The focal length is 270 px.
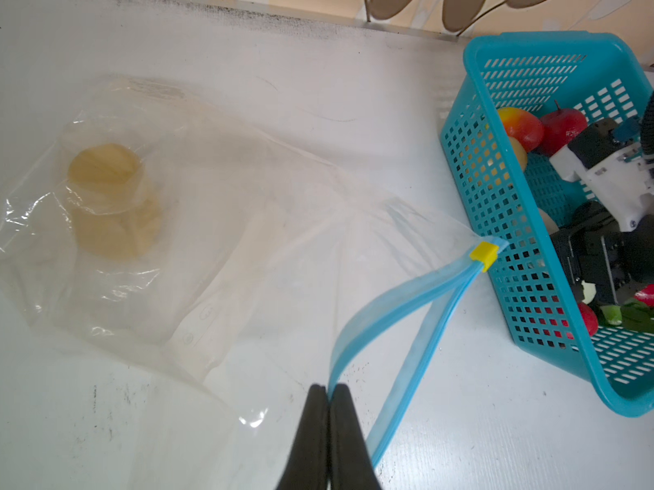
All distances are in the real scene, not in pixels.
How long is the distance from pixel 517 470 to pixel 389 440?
0.153 metres

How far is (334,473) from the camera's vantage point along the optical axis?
0.063 metres

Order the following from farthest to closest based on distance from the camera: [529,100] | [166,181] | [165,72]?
[529,100]
[165,72]
[166,181]

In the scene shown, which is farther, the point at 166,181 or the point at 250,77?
the point at 250,77

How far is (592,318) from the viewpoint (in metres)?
0.283

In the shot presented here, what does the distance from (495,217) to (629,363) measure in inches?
7.09

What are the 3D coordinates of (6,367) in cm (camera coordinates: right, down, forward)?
(-25.8, 9.2, 22.1)

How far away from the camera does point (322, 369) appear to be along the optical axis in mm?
272

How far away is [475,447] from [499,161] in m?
0.281

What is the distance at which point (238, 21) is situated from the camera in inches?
13.79

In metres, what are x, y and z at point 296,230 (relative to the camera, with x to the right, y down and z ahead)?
(-0.033, -0.015, 0.299)

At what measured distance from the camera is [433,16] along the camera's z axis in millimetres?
426

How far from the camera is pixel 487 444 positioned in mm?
291

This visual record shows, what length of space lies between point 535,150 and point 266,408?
476mm

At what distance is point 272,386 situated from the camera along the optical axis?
10.19 inches

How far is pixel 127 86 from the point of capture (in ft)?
0.976

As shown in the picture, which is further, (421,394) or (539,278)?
(421,394)

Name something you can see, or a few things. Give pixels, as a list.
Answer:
- zipper [388,303]
